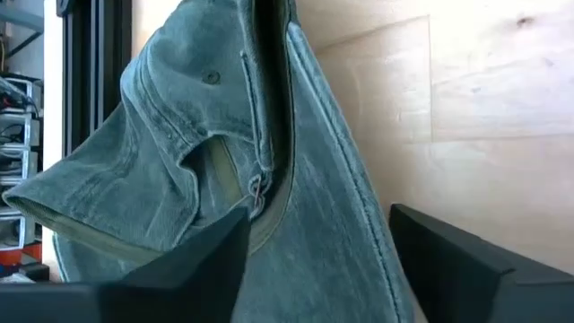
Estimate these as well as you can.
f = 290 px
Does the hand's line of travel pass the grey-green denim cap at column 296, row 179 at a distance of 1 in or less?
yes
